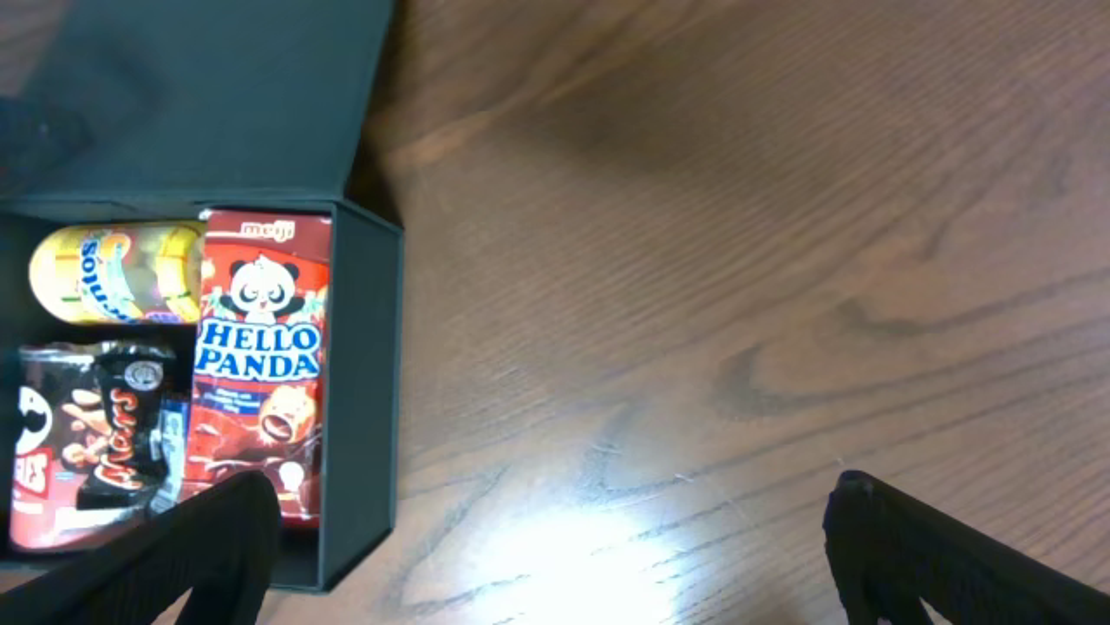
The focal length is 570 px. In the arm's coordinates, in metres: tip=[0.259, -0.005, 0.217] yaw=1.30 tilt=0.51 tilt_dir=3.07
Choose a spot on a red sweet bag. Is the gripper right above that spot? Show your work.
Red sweet bag: pixel (255, 415)
Going straight down, the gripper lands at: (595, 400)
Offset right in the picture: about -0.154 m
Offset up in the picture: about -0.003 m
Picture right, in the arm's axes = (cos(yaw), sin(yaw)) = (cos(1.30), sin(1.30)) = (0.267, 0.964)
Picture up, in the arm's axes = (-sin(yaw), cos(yaw)) = (-0.964, 0.267)
Move = offset right * picture right + offset up * picture up = -0.154 * (0.267, 0.964) + (-0.003) * (-0.964, 0.267) = (-0.038, -0.149) m
Target = tip + move = (0.259, -0.005) + (-0.038, -0.149) = (0.221, -0.154) m
Length of the move = sqrt((-0.038)^2 + (-0.149)^2) = 0.154 m
Lined up (within 0.02 m)? 0.154 >= 0.02, so no
